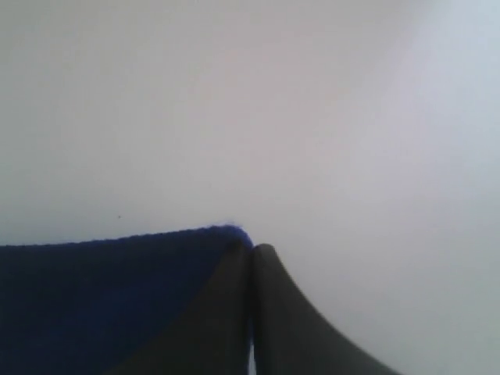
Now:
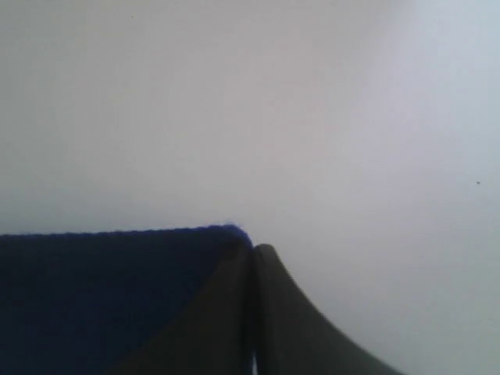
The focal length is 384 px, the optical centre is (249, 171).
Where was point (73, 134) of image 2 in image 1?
[176, 102]
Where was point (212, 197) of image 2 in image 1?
[287, 157]
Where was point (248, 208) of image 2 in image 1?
[316, 167]
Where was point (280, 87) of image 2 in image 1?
[341, 72]
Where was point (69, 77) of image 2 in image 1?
[169, 56]
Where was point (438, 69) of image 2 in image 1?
[474, 62]
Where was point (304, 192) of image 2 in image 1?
[361, 158]
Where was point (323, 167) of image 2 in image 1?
[377, 139]
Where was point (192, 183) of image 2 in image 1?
[271, 145]
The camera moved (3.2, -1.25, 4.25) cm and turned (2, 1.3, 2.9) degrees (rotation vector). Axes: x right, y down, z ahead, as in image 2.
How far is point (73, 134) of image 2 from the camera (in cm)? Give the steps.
Match in image 1: (176, 102)
Lens distortion: small
Without the rotation = (176, 102) rotated by (-2, -1.3, -2.9) degrees = (164, 119)
Disparity in x = 164 - 73 = 91 px
Pixels from centre = 164 - 249 = -85 px
Depth = (focal length * move right - pixels from centre * move ahead) / disparity = (384 * 3.2 - (-85) * 4.25) / 91 = (1228.8 - (-361.25)) / 91 = 1590.05 / 91 = 17.5 cm
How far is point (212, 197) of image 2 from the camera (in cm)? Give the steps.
Match in image 1: (287, 157)
Lens distortion: small
Without the rotation = (287, 157) rotated by (-2, -1.3, -2.9) degrees = (278, 169)
Disparity in x = 278 - 212 = 66 px
Pixels from centre = 278 - 249 = 29 px
Depth = (focal length * move right - pixels from centre * move ahead) / disparity = (384 * 3.2 - 29 * 4.25) / 66 = (1228.8 - 123.25) / 66 = 1105.55 / 66 = 16.8 cm
